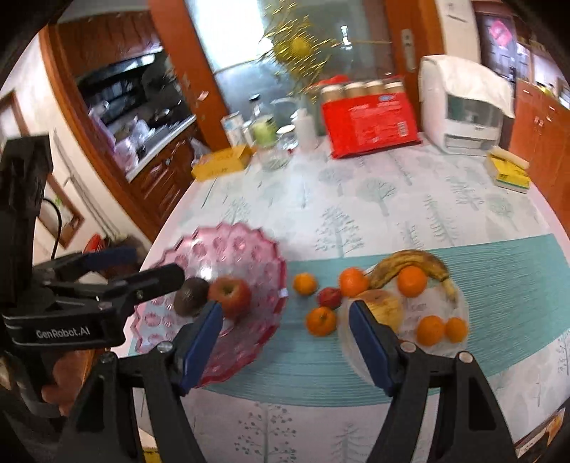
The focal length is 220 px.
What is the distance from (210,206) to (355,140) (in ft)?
1.388

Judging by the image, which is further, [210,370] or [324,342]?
[324,342]

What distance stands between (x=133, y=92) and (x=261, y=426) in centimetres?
269.8

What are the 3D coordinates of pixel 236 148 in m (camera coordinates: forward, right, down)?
(0.662, -0.165, -0.323)

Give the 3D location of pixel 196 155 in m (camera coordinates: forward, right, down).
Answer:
(1.735, -0.808, -0.817)

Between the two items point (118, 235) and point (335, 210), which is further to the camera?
point (118, 235)

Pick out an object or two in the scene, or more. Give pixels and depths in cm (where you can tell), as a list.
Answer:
- clear plate (459,303)
- spotted banana (408,260): 28.5 cm
- yellow apple (385,306): 22.5 cm
- small red fruit (329,297): 29.0 cm
- red apple (229,291): 29.8 cm
- dark avocado (190,295): 31.4 cm

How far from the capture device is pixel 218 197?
57.0 cm

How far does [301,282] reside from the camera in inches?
12.27

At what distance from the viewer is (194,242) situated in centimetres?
38.6

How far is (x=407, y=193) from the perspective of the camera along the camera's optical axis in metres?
0.409

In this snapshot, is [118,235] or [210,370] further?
[118,235]

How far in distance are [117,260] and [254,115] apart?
59.2 cm

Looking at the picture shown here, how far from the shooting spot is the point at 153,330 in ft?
0.963

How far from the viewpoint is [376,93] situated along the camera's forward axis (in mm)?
449

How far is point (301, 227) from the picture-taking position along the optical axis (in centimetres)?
42.1

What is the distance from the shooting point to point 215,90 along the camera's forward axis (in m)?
0.589

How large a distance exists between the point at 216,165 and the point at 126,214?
0.909 m
